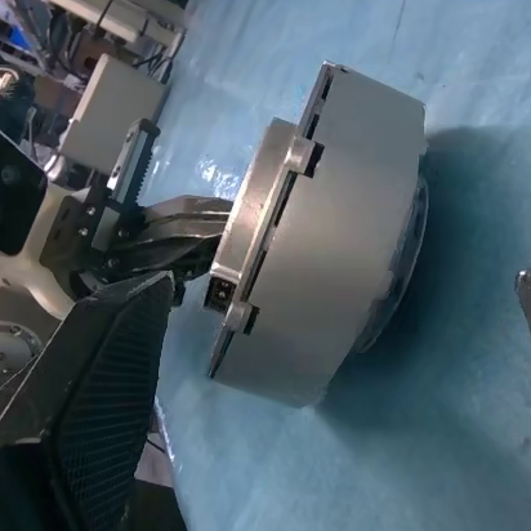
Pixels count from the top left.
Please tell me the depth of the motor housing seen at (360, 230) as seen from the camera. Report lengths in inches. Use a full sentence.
In this image, the depth of the motor housing seen at (360, 230) is roughly 4.6 in.
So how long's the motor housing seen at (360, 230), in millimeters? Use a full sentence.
The object referred to as the motor housing seen at (360, 230) is roughly 87 mm long.
